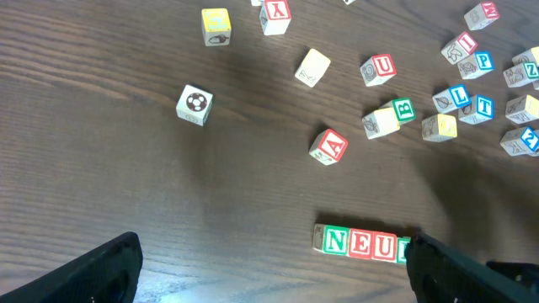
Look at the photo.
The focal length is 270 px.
To drag a cursor across this photo from the J-marked block located at <330, 144> to the wooden cube located at <439, 125>, which way would you move the mouse, left or right?
Answer:
Right.
If things can only be pushed rightward in the camera's view, which of the J-marked block located at <330, 144> or the wooden cube located at <439, 125> should be pushed to widen the gap between them?
Answer:
The wooden cube.
